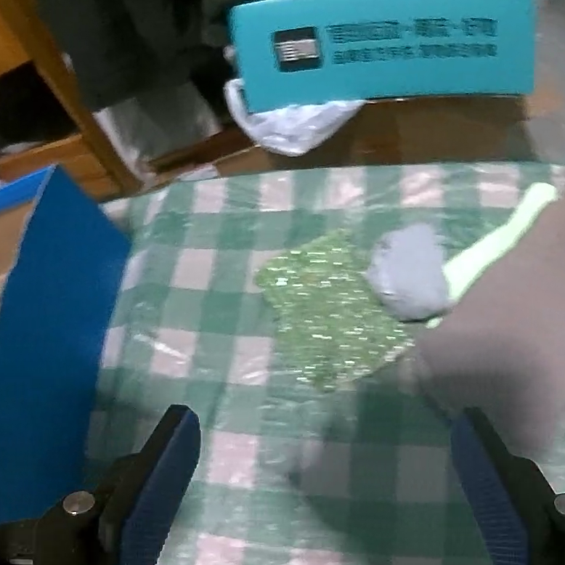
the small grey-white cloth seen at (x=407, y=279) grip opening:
4.8 cm
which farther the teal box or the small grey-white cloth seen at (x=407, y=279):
The teal box
